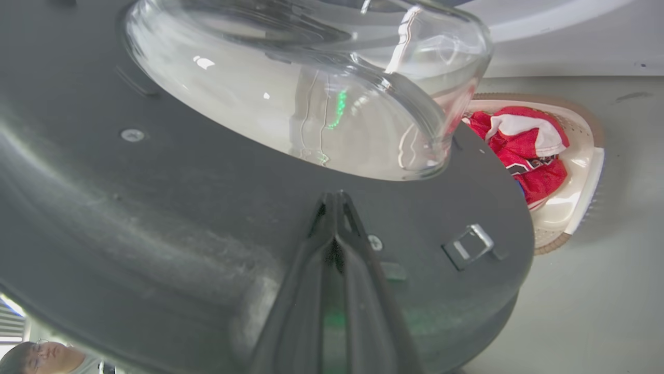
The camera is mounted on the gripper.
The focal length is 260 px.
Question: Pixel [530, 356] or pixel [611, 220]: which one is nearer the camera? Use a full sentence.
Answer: Checking pixel [530, 356] against pixel [611, 220], the one with less depth is pixel [611, 220].

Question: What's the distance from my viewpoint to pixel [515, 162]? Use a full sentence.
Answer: The distance between the camera and pixel [515, 162] comes out to 436 mm.

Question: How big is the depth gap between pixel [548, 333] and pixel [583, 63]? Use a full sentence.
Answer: The front-to-back separation from pixel [583, 63] back to pixel [548, 333] is 132 mm.

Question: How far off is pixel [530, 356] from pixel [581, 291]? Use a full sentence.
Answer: The Euclidean distance from pixel [581, 291] to pixel [530, 356] measures 157 mm.

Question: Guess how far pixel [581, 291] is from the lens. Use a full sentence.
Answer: Seen from the camera, pixel [581, 291] lies at a depth of 426 mm.

